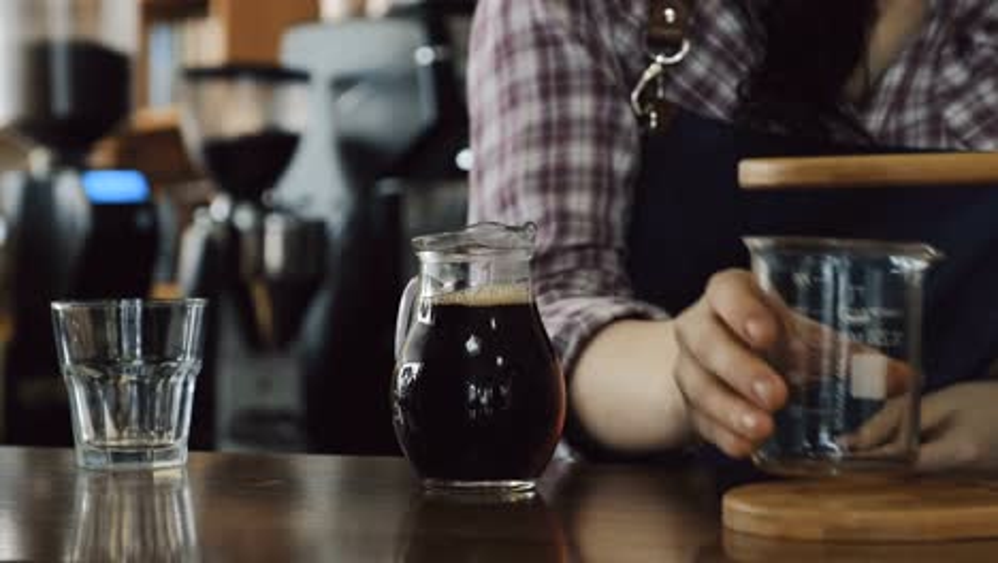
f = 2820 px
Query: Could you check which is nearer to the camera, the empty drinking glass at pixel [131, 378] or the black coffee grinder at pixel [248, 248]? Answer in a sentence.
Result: The closer one is the empty drinking glass.
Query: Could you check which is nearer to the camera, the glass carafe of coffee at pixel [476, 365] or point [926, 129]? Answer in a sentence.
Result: The closer one is the glass carafe of coffee at pixel [476, 365].
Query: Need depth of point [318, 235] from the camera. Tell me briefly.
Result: Looks like 10.2 feet.
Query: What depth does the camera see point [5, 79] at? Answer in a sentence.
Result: That's 10.9 feet.
